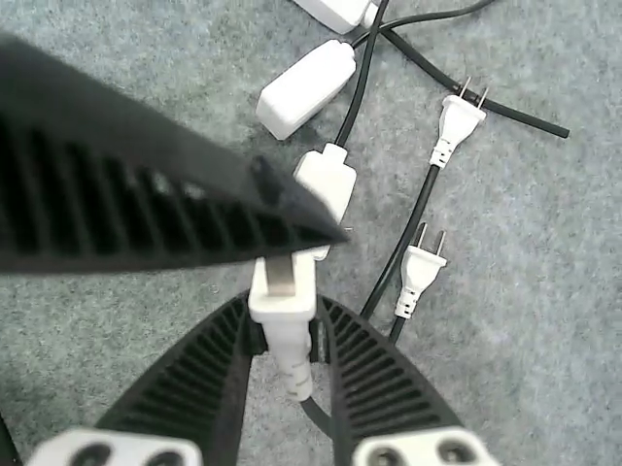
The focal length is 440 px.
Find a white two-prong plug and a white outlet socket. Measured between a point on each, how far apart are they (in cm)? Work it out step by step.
White two-prong plug: pixel (283, 292), depth ≈ 10.5 cm
White outlet socket: pixel (326, 183), depth ≈ 21.1 cm
Offset in the image plane ≈ 4.0 cm
Depth offset = 21.1 − 10.5 = 10.6 cm
Straight-line distance = √(offset in the image plane² + depth offset²) = √(4.0² + 10.6²) = 11.3 cm
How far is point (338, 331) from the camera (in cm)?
10.6
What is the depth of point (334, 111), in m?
0.235
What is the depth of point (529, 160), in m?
0.265
